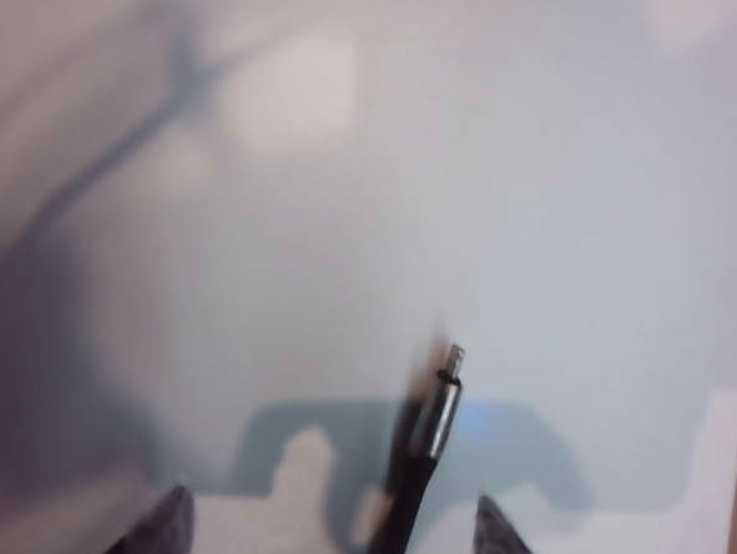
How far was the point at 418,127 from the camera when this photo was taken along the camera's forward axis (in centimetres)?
13.1

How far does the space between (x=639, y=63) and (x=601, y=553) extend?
115 millimetres

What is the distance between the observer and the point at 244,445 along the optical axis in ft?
0.45

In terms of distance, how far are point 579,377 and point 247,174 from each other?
0.09m

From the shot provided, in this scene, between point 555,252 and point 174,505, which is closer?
point 174,505

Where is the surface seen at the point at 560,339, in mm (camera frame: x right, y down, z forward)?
(45, 15, 133)

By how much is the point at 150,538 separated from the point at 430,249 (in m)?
0.08

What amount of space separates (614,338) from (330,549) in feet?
0.28

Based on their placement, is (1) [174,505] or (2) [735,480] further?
(2) [735,480]

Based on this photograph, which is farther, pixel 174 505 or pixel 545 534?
pixel 545 534

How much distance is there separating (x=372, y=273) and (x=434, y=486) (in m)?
0.05

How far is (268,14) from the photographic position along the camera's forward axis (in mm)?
130

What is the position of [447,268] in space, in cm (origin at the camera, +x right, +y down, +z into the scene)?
(1.8, -0.2, 13.3)

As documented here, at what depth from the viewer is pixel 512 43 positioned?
12.9 centimetres

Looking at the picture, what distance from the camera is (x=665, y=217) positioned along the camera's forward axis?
13.1 centimetres

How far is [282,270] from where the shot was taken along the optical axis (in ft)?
0.44

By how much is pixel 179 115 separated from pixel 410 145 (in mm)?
53

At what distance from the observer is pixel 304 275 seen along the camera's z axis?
13.4 cm

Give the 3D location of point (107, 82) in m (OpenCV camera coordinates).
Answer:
(-0.059, -0.044, 0.131)

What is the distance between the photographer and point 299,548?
138 millimetres

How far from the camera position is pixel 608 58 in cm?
12.9
